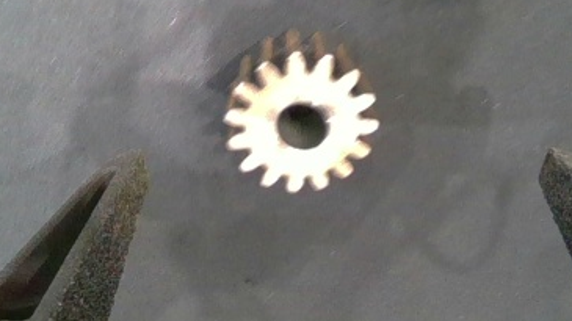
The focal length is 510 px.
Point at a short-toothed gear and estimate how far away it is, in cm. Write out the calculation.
Pixel: (298, 86)
Endpoints: (270, 62), (328, 173)
Size in the image = √((328 − 270)² + (173 − 62)²) = 125 px
Actual size ≈ 3.7 cm
Depth = focal length × actual size ÷ size in the image = 510 × 3.7 ÷ 125 = 15.1 cm
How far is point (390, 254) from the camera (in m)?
0.202
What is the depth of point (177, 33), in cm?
15.1
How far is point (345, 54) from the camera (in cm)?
15.6
